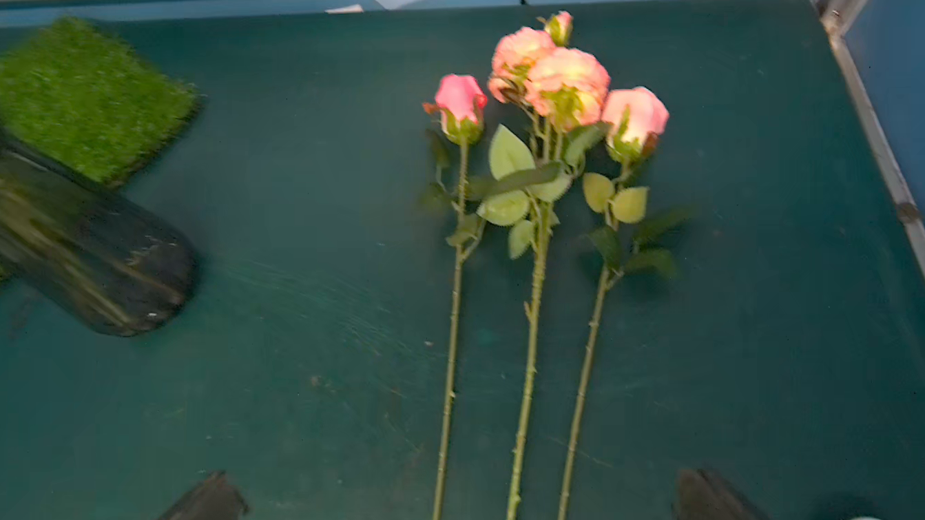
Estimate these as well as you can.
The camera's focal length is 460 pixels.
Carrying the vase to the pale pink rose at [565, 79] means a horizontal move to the right in the frame.
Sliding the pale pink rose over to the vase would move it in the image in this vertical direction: down.
